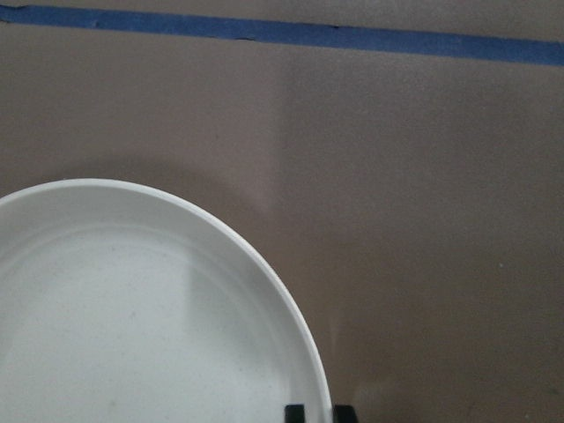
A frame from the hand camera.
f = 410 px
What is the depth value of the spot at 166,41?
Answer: Estimated at 0.195 m.
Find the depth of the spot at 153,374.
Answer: 0.184 m, roughly.
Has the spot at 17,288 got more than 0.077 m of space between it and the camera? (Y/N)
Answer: Y
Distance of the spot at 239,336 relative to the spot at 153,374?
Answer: The distance is about 0.043 m.
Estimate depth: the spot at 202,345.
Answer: Around 0.182 m.
